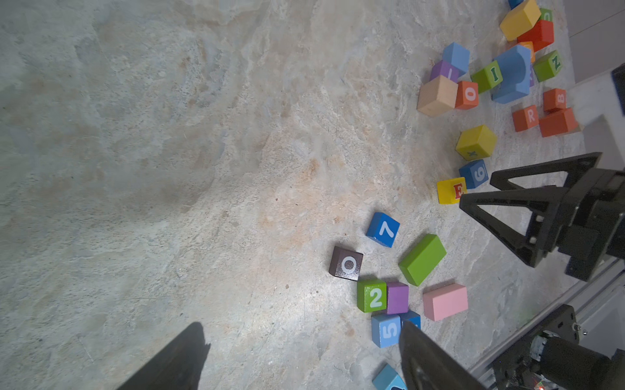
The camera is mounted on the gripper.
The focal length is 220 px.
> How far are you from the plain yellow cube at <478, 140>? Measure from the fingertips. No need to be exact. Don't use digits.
Thirty-one centimetres.
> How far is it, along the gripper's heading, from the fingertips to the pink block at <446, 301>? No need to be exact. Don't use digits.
Thirteen centimetres.
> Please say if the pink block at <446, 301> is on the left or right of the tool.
Right.
